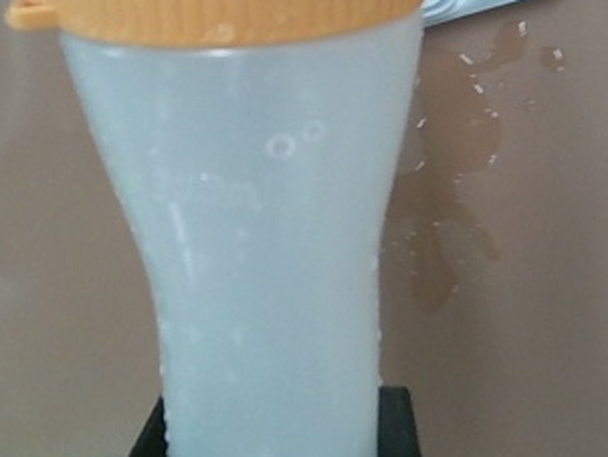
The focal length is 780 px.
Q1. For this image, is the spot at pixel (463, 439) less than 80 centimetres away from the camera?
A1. Yes.

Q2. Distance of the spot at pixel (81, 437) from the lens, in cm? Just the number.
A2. 62

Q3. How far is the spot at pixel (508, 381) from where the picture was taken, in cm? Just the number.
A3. 46

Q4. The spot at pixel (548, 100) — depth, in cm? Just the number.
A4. 41

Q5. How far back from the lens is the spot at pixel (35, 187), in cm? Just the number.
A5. 59

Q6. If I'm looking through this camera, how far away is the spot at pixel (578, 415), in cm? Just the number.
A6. 45

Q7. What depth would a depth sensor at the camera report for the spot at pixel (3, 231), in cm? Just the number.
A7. 61

